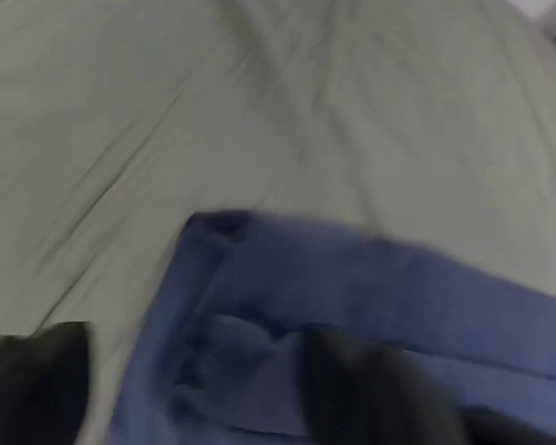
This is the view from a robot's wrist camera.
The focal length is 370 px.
What depth would a depth sensor at the camera report for pixel (227, 22) (millimeters)? No need to be exact.
=> 286 mm
What depth would a depth sensor at the camera report for pixel (258, 200) (millimeters)? No need to be exact.
=> 218 mm
What depth would a depth sensor at the camera report for pixel (335, 190) (millimeters)? No need to be exact.
=> 245 mm
